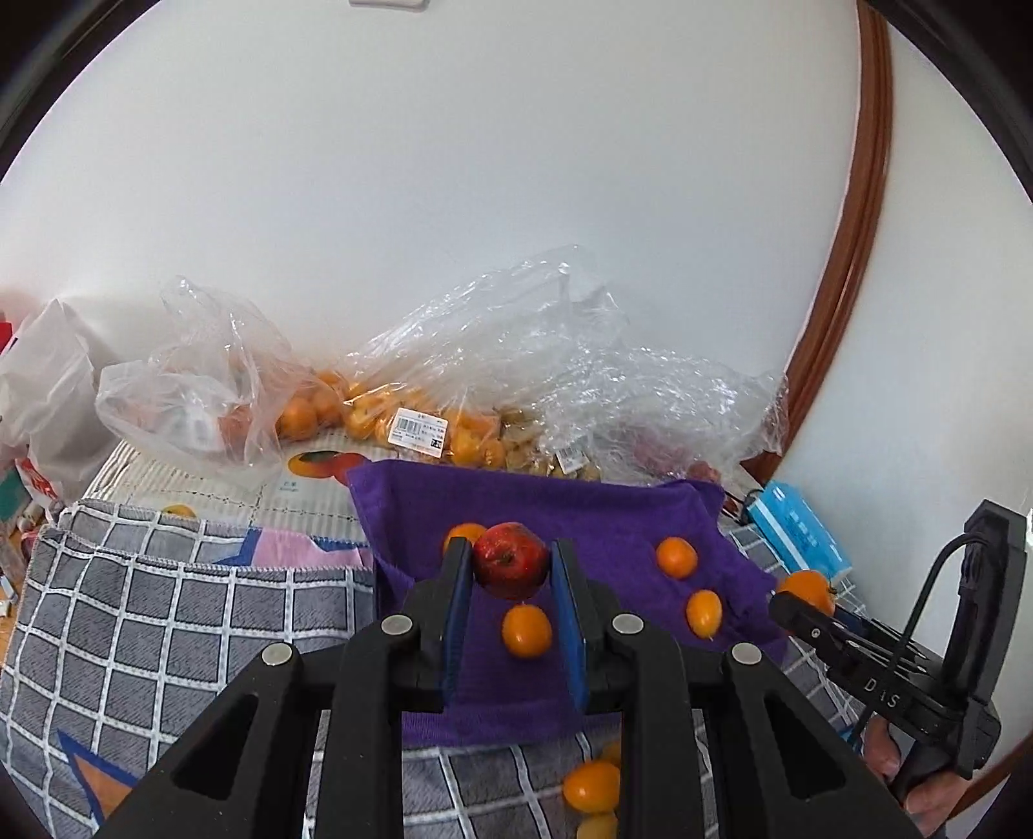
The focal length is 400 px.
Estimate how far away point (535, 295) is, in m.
0.353
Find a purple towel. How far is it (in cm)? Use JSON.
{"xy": [581, 510], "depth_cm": 37.0}
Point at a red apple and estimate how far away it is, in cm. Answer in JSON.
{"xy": [510, 561], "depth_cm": 10.9}
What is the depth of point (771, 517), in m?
0.415
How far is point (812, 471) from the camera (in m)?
0.568
